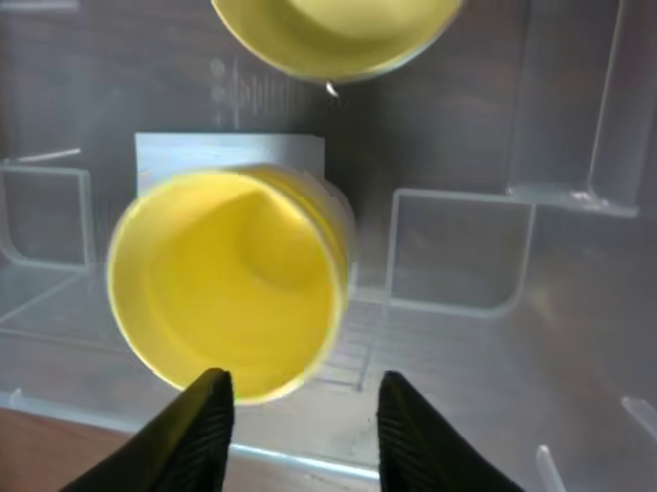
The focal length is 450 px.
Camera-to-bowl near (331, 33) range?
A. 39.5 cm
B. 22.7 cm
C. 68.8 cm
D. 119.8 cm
B
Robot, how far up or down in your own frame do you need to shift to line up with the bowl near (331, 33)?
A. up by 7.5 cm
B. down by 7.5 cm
A
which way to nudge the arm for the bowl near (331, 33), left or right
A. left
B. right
B
